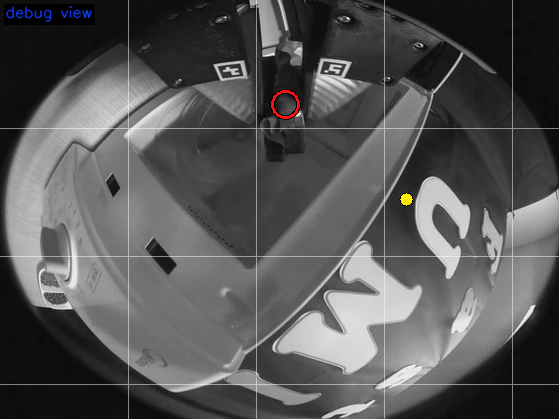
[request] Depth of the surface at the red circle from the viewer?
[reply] Approximately 4.1 in.
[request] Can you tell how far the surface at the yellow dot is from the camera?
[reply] The depth is 17.1 in.
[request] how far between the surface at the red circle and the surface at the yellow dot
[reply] About 18.8 in apart.
